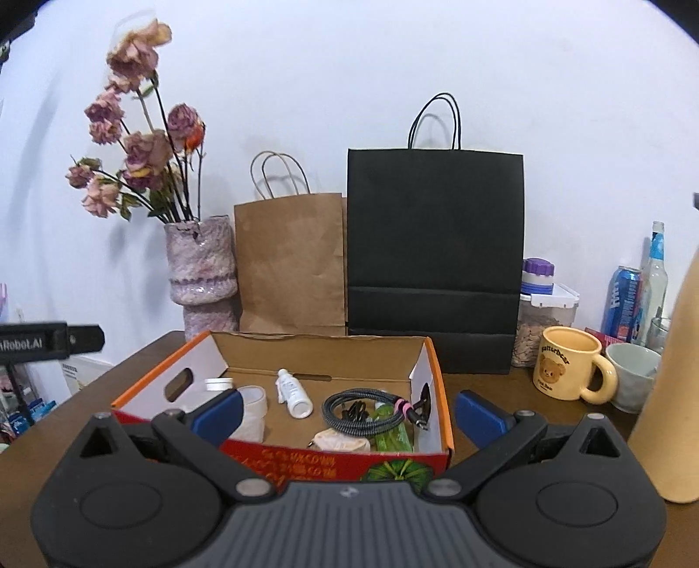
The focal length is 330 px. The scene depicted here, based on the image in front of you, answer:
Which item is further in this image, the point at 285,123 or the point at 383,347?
the point at 285,123

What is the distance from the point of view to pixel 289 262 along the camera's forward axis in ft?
1.747

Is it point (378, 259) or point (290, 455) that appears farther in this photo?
point (378, 259)

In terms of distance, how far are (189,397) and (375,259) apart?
0.323m

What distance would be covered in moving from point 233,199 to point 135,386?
419 millimetres

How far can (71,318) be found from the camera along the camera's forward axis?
81.5 centimetres

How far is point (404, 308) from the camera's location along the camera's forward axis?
472 mm

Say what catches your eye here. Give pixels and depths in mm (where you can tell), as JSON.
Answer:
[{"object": "tan cylinder", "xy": [674, 393]}, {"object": "yellow bear mug", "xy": [568, 371], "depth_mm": 362}, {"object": "black paper bag", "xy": [434, 258], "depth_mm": 442}, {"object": "open orange-rimmed cardboard box", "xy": [430, 379]}, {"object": "seed container", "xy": [541, 323], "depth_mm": 442}, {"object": "white spray bottle", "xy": [292, 393], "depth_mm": 388}]

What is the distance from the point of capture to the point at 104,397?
1.310ft

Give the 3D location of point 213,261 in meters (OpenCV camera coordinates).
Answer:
(-0.240, -0.093, 0.526)

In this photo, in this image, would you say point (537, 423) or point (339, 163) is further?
point (339, 163)

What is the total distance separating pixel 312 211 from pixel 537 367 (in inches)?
16.81

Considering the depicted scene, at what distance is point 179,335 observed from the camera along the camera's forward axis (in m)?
0.648

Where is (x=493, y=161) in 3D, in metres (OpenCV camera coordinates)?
(0.198, -0.213, 0.382)

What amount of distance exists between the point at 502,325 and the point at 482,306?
0.144 feet

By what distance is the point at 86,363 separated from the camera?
849mm

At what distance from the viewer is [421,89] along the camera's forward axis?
457mm

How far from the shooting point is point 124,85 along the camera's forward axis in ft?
1.089
